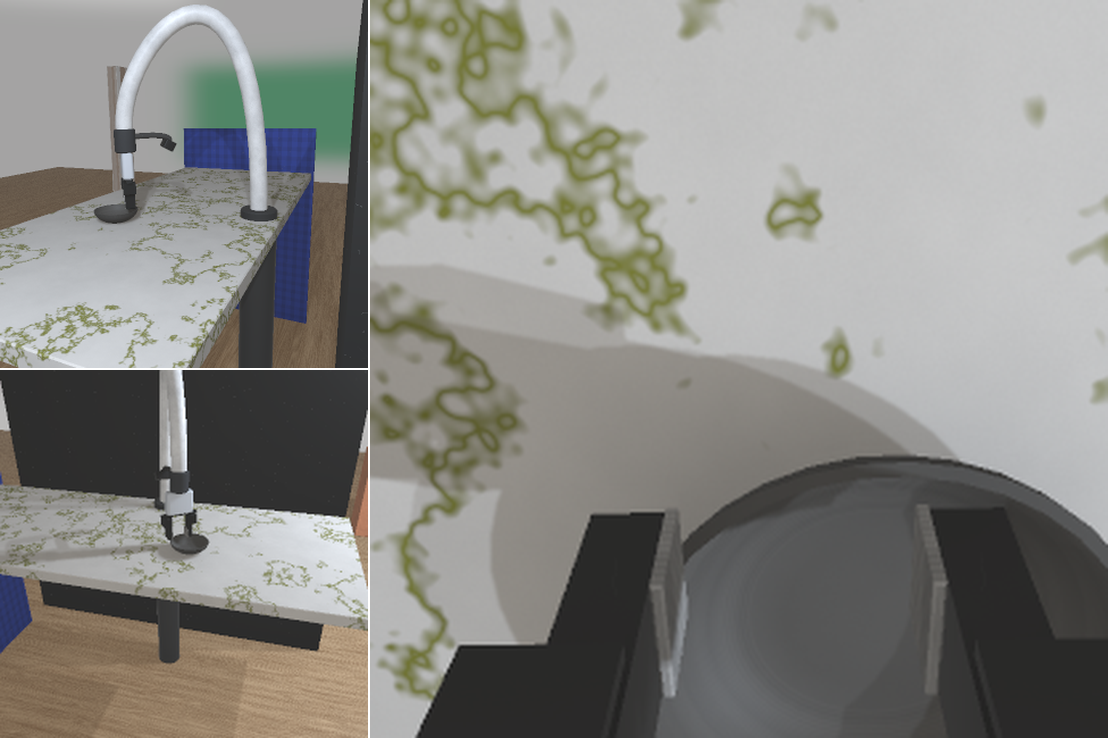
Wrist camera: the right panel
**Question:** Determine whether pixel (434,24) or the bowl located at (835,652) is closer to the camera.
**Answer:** pixel (434,24)

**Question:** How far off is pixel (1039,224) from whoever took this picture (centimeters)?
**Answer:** 16.7

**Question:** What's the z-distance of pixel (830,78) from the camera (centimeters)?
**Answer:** 15.9

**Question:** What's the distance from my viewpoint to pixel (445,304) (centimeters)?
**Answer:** 17.8

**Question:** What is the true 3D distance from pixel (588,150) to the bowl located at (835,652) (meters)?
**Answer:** 0.121

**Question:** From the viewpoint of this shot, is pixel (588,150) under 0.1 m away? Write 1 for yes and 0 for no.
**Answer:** 0

